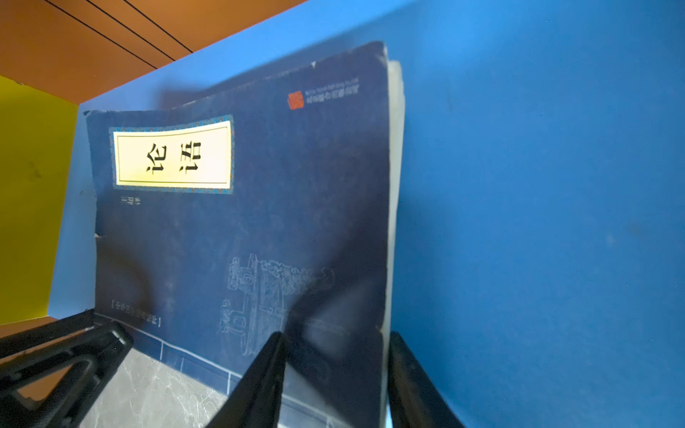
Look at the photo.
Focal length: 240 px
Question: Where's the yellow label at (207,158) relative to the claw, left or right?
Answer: Left.

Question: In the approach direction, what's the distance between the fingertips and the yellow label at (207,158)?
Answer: 5.5 cm.

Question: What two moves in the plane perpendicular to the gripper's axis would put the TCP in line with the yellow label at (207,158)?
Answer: 6.1 cm to the left, 5.4 cm up.

